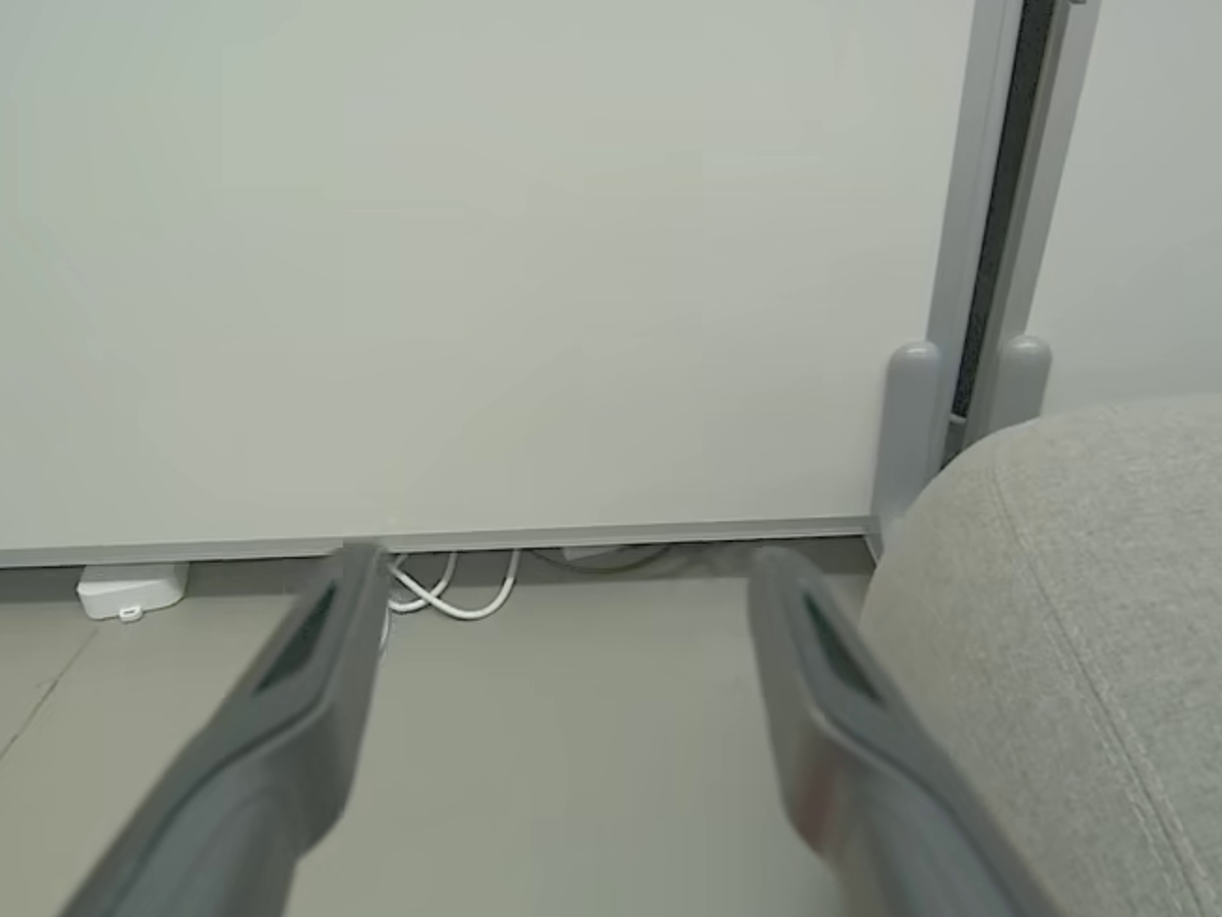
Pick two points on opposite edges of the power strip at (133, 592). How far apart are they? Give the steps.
Actual span: about 9.7 cm
Edges: (77, 595), (184, 591)
Span in pixels = sqrt((184 - 77)^2 + (595 - 591)^2) = 107 px
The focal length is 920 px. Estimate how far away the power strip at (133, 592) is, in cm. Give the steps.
Distance from the camera = focal length * actual span / span in pixels = 920 * 9.7 / 107 = 83.4 cm
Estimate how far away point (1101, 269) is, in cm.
65.5
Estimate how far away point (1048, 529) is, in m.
0.350
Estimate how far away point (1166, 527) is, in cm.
32.3
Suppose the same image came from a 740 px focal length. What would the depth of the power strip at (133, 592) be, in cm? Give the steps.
Distance from the camera = focal length * actual span / span in pixels = 740 * 9.7 / 107 = 67.1 cm
